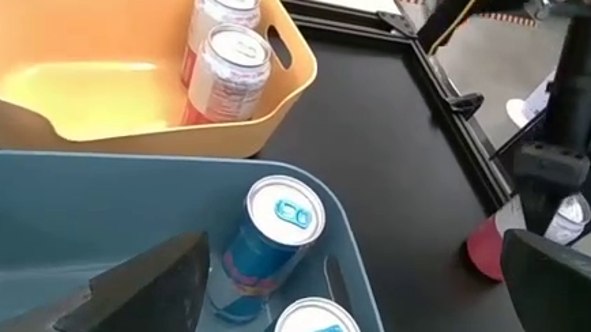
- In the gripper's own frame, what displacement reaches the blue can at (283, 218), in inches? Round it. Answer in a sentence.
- Go 1 in to the left, 3 in down and 6 in forward.
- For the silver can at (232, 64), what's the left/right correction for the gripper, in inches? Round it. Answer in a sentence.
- The left/right displacement of the silver can at (232, 64) relative to the tool tip is 3 in to the left.
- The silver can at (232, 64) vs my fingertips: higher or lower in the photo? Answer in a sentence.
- The silver can at (232, 64) is higher in the photo.
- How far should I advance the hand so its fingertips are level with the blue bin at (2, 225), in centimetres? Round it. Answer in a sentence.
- In the gripper's forward direction, the gap from the tips to the blue bin at (2, 225) measures 16 cm.
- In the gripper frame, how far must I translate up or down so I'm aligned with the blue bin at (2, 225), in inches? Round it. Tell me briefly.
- You'd move 3 in down.
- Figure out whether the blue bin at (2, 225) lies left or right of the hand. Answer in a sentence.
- In this image, the blue bin at (2, 225) sits on the gripper's left.
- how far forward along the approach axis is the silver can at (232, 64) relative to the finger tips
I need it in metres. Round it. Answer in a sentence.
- Moving straight along its axis, the tool tip reaches the level of the silver can at (232, 64) after 0.28 m.
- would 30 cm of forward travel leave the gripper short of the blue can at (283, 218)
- no
